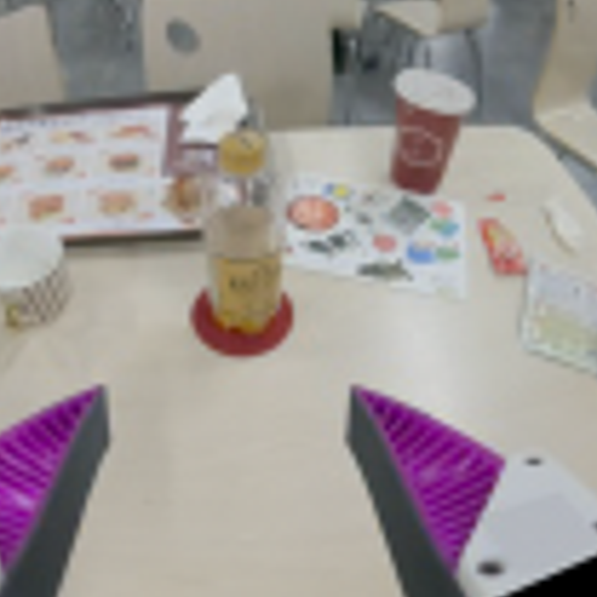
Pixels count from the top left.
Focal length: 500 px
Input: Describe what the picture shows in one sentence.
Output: A gripper with purple ribbed fingers faces a pale table holding a bottle on a red round coaster, a red cup, a patterned cup, a tray with a printed sheet, and some papers and packets.
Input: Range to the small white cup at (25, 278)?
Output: 38.0 centimeters
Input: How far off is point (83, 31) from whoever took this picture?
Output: 276.0 centimeters
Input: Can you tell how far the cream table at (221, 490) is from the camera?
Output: 34.5 centimeters
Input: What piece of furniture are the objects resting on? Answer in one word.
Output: Table
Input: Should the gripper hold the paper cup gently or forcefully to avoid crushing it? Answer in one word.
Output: Gently
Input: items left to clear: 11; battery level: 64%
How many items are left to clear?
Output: 11 items
